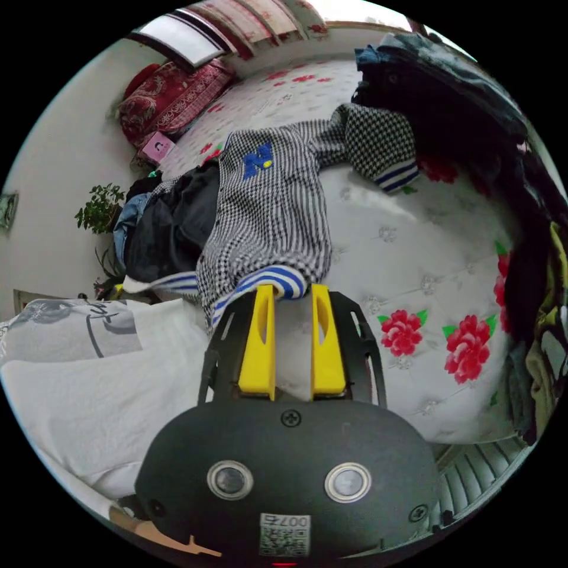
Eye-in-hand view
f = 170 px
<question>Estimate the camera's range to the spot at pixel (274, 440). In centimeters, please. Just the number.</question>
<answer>3.8</answer>
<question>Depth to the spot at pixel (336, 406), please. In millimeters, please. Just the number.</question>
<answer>46</answer>
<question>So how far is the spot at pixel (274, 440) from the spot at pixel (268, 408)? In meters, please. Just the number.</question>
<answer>0.011</answer>
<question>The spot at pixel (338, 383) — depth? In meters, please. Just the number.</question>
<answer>0.059</answer>
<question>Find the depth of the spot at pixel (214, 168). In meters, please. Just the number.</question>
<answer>0.488</answer>
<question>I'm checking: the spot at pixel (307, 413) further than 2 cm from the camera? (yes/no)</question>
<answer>yes</answer>
